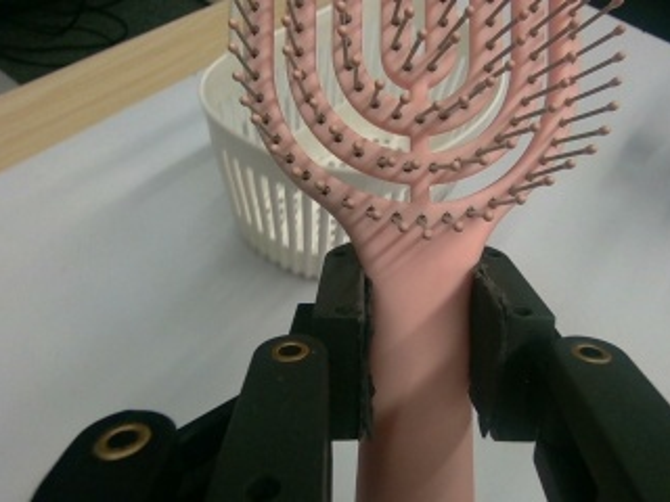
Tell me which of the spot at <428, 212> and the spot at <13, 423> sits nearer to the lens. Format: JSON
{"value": "spot at <428, 212>"}

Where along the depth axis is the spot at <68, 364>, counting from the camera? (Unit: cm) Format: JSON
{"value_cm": 23.9}

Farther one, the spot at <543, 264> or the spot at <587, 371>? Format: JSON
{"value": "spot at <543, 264>"}

